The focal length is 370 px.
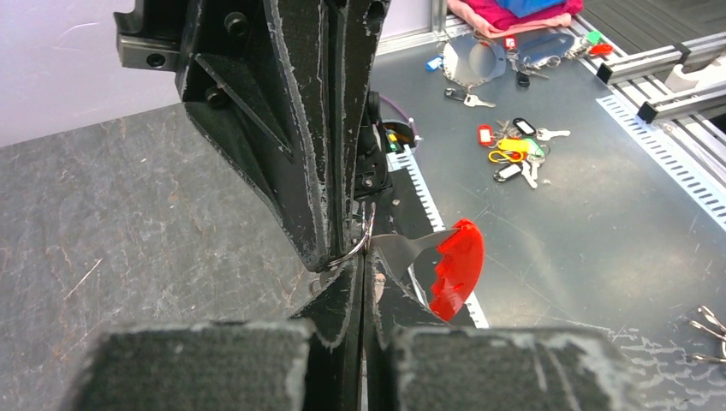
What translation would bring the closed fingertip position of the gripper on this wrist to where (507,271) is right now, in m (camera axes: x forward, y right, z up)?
(0.321, 0.178, -0.064)

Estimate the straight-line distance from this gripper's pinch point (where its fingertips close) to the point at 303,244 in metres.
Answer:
0.034

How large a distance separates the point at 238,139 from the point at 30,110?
89.1cm

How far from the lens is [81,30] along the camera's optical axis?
0.653 metres

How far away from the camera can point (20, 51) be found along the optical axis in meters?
0.656

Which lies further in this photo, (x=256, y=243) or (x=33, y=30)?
(x=33, y=30)

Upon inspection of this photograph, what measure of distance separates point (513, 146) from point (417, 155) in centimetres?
15.0

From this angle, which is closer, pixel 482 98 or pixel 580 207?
pixel 580 207

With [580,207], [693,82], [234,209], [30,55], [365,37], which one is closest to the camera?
[365,37]

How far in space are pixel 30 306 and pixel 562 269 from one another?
0.726 meters

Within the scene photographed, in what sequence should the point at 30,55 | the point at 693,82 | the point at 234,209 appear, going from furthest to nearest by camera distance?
the point at 30,55 > the point at 693,82 > the point at 234,209

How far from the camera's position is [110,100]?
2.502ft

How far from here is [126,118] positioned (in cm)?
74.9

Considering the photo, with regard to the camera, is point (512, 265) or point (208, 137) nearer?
point (208, 137)

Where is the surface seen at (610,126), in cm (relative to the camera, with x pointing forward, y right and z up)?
(59.6, 39.3, 13.1)

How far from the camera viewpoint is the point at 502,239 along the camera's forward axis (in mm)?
498

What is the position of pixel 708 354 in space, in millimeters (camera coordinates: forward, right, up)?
(393, 363, -158)

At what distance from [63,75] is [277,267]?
0.601 meters

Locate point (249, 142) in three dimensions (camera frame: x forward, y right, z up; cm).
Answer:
(13.4, -4.3, 2.3)

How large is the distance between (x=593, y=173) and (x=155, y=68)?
22.95 inches

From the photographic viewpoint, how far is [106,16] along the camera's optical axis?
0.647 metres

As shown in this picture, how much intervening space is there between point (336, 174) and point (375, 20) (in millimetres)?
49

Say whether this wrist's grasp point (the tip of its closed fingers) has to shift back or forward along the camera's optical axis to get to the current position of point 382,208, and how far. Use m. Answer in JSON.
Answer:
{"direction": "forward", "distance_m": 0.398}

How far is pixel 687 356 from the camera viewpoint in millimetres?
394

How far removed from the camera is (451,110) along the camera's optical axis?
65.7 centimetres

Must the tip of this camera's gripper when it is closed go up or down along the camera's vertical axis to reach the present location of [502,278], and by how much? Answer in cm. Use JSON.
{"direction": "down", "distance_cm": 7.2}

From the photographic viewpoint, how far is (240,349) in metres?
0.032
